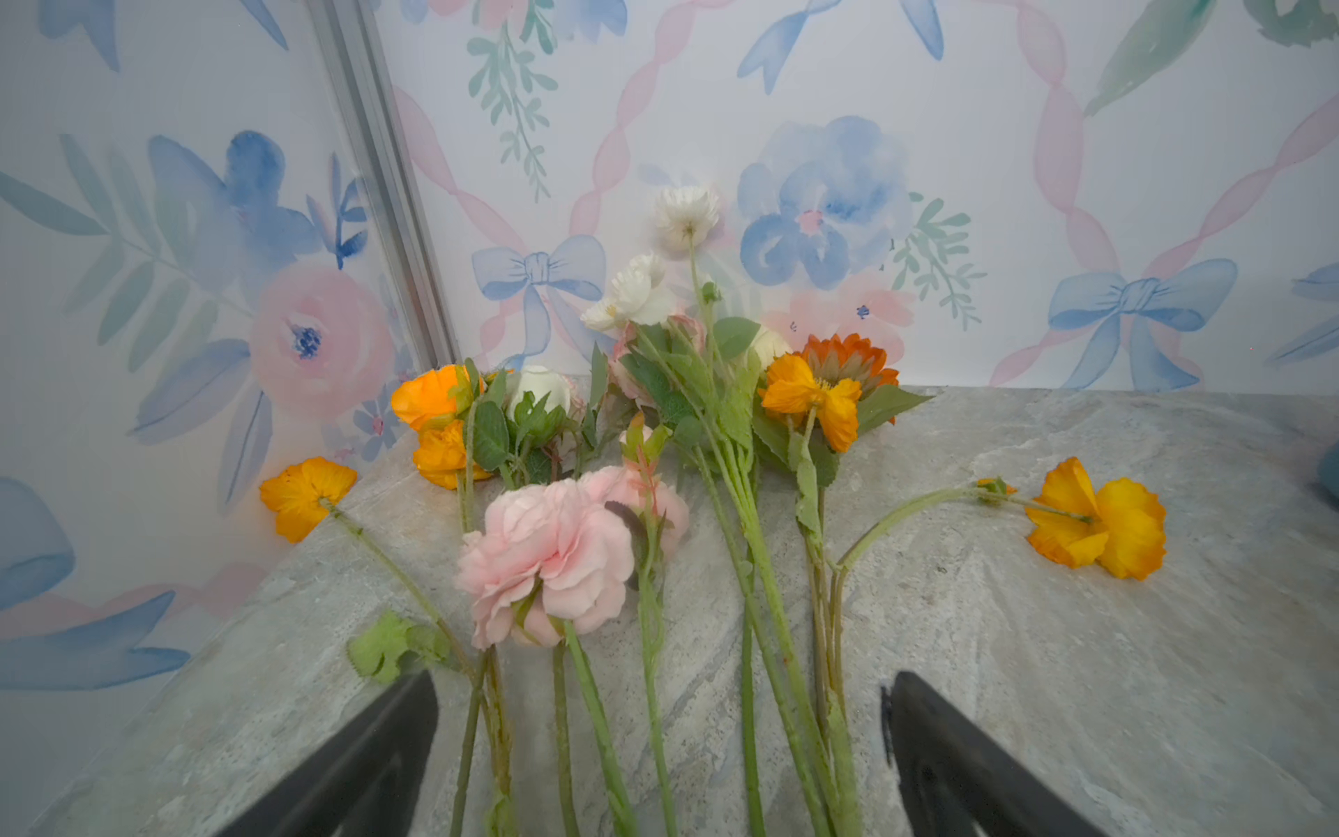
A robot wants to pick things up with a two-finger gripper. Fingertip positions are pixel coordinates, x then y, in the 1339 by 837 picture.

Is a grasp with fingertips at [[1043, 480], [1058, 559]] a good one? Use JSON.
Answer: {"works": true}

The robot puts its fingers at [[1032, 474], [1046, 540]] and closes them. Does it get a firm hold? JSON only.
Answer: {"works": true}

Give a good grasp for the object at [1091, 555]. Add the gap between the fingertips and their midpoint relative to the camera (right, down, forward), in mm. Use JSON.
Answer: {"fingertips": [[995, 508], [1172, 566]], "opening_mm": 86, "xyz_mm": [257, 60, 285]}

